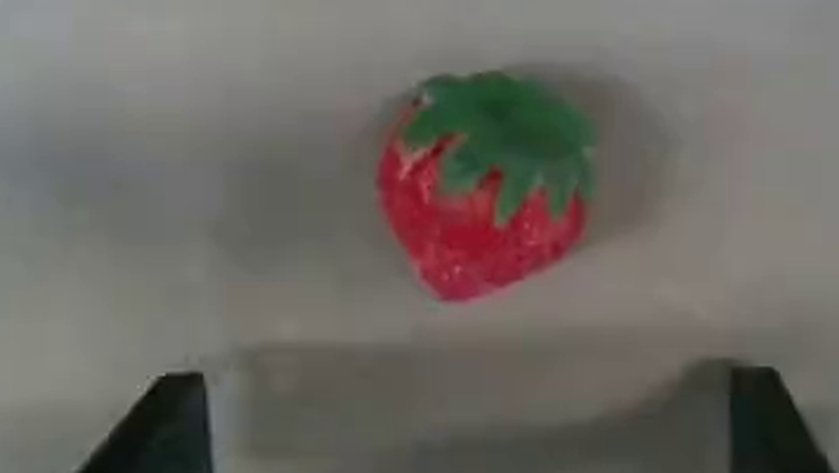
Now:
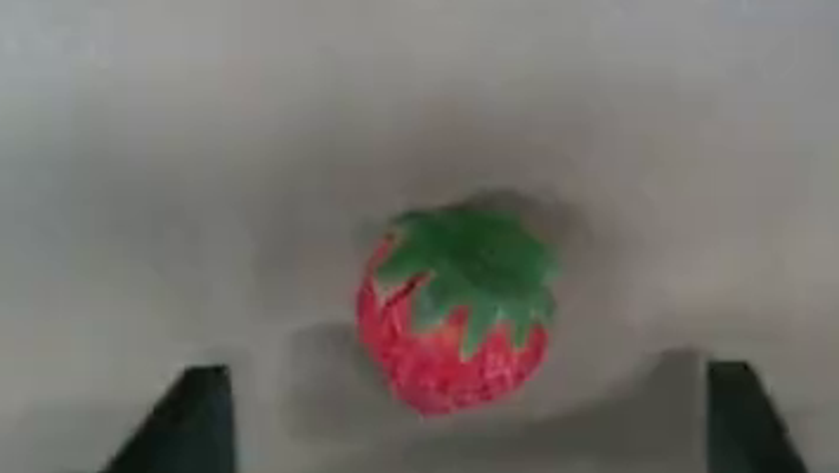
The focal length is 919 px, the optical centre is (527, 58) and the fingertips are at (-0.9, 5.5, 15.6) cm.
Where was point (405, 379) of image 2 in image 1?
[431, 257]
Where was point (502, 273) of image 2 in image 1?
[538, 135]
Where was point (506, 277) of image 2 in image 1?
[544, 140]
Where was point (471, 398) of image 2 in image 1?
[503, 275]
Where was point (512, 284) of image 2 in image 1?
[550, 147]
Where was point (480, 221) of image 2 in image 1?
[513, 85]
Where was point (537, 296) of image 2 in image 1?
[577, 164]
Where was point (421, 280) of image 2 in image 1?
[451, 142]
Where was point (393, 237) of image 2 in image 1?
[418, 102]
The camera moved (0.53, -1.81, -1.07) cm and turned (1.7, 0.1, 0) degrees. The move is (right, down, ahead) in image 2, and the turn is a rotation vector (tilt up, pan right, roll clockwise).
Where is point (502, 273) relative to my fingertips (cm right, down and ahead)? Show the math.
In image 1: (538, 135)
Lens distortion: small
With the camera's turn undone = (538, 135) rotated by (-1.7, -0.1, 0) degrees = (536, 163)
Disparity in y = 163 - 273 = -110 px
Pixels from centre = 163 - 58 = 105 px
Depth = (focal length × move down - pixels from centre × move ahead) / disparity = (919 × (-1.81) - 105 × (-1.07)) / (-110) = (-1663.39 - (-112.35)) / (-110) = -1551.04 / (-110) = 14.1 cm
Right of the camera = (x - centre x) × depth / focal length = (502 - 527) × 14.1 / 919 = -0.4 cm
Down from the camera = (y - centre y) × depth / focal length = (273 - 58) × 14.1 / 919 = 3.3 cm
From the fingertips = (right, down, depth) - fingertips = (-0.4, 3.3, 14.1) - (-0.9, 5.5, 15.6) = (0.5, -2.2, -1.5) cm
If I closed now, would that point be between the fingertips? no
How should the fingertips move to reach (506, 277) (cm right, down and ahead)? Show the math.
In image 1: (544, 140)
Lens distortion: small
With the camera's turn undone = (544, 140) rotated by (-1.7, -0.1, 0) degrees = (542, 168)
Disparity in y = 168 - 277 = -109 px
Pixels from centre = 168 - 58 = 110 px
Depth = (focal length × move down - pixels from centre × move ahead) / disparity = (919 × (-1.81) - 110 × (-1.07)) / (-109) = (-1663.39 - (-117.7)) / (-109) = -1545.69 / (-109) = 14.2 cm
Right of the camera = (x - centre x) × depth / focal length = (506 - 527) × 14.2 / 919 = -0.3 cm
Down from the camera = (y - centre y) × depth / focal length = (277 - 58) × 14.2 / 919 = 3.4 cm
From the fingertips = (right, down, depth) - fingertips = (-0.3, 3.4, 14.2) - (-0.9, 5.5, 15.6) = (0.6, -2.1, -1.4) cm
If I closed now, would that point be between the fingertips? no
